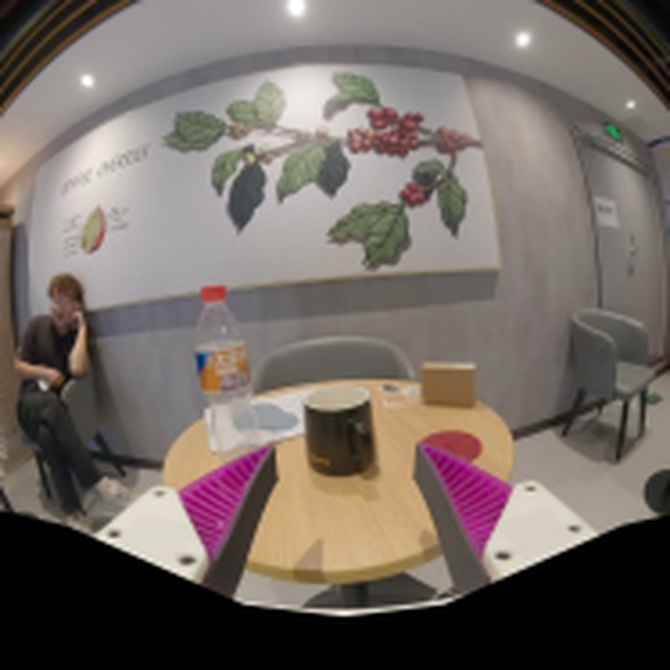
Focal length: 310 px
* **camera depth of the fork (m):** Fork not visible.
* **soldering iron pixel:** Not in the image.
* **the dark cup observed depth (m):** 0.36
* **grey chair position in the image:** (331,363)
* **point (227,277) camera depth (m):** 1.39
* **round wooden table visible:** Yes.
